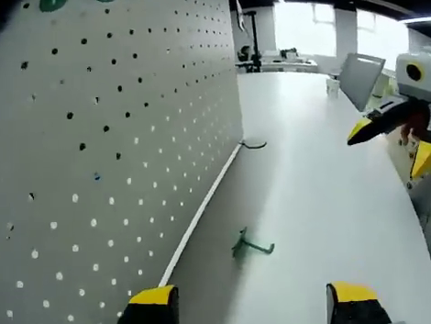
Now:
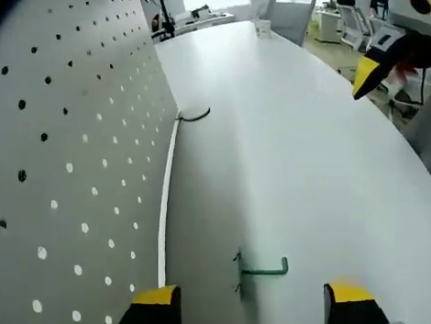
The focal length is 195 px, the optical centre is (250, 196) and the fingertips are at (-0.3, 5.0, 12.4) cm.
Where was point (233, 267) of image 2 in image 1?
[237, 236]
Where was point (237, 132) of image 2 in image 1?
[278, 164]
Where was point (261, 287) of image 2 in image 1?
[249, 255]
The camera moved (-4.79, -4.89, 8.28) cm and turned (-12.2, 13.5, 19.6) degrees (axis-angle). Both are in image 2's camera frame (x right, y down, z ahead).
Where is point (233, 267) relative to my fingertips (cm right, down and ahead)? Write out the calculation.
Match in image 1: (237, 236)
Lens distortion: small
Without the rotation = (237, 236) rotated by (12.2, -13.5, -19.6) degrees = (198, 205)
Shift in y = 205 − 267 = -62 px
Pixels from centre = 205 − 196 = 9 px
Depth = (focal length × move down − pixels from centre × move ahead) ÷ shift = (195 × (-4.89) − 9 × 8.28) ÷ (-62) = (-953.55 − 74.52) ÷ (-62) = -1028.07 ÷ (-62) = 16.6 cm
Right of the camera ≈ -1.5 cm
Down from the camera ≈ 6.4 cm
Offset = (right, down, depth) − fingertips = (-1.5, 6.4, 16.6) − (-0.3, 5.0, 12.4) = (-1.2, 1.4, 4.2) cm
Between the fingers? no
